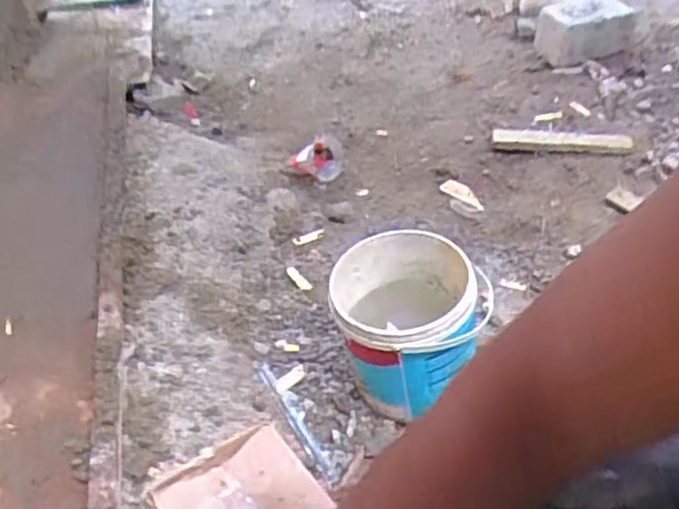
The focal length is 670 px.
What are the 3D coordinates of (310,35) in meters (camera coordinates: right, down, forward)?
(-0.079, -0.593, 1.807)

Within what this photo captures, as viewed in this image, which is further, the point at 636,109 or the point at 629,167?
the point at 636,109

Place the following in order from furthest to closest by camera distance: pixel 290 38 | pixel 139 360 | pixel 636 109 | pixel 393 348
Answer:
pixel 290 38 → pixel 636 109 → pixel 139 360 → pixel 393 348

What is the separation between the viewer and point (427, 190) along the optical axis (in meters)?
1.253

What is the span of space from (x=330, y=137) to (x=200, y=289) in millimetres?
430

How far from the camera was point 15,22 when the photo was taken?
6.237 feet

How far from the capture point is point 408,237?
2.905 ft

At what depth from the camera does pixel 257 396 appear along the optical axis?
0.902 metres

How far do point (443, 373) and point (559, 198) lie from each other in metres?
0.552

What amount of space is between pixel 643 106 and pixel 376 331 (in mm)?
992

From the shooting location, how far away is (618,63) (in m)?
1.599

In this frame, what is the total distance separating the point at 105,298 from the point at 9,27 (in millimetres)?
1371

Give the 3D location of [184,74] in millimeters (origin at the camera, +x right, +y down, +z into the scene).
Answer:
(-393, -456, 1696)

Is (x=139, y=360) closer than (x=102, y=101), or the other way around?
(x=139, y=360)

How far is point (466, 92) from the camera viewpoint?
150.7 cm

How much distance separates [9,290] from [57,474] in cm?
34.0

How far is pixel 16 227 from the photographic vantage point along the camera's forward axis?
3.594ft

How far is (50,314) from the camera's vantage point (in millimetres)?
944

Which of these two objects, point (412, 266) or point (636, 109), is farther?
point (636, 109)

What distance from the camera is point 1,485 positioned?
0.761 meters

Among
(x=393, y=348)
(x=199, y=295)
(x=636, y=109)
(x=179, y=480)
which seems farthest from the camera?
(x=636, y=109)

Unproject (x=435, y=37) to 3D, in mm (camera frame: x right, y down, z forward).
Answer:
(261, -592, 1831)

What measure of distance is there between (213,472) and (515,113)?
1.065 metres
